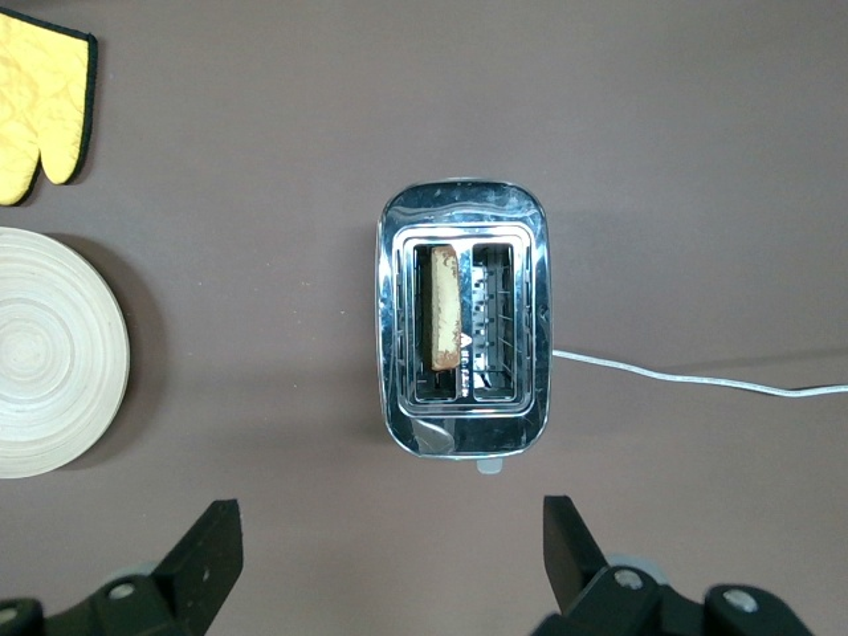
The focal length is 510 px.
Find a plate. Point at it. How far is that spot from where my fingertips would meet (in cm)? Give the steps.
Where the fingertips would meet: pixel (393, 506), depth ≈ 16.4 cm
Plate: pixel (62, 330), depth ≈ 62.3 cm
Ahead = object depth - fingertip depth = 62.3 - 16.4 = 45.9 cm
Right of the fingertips ≈ -43.6 cm
Down from the fingertips ≈ -4.7 cm
Total distance = √(ahead² + right² + down²) = √(45.9² + (-43.6)² + (-4.7)²) = 63.5 cm
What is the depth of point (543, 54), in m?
0.606
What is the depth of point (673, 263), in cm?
61.8
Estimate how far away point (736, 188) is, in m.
0.611
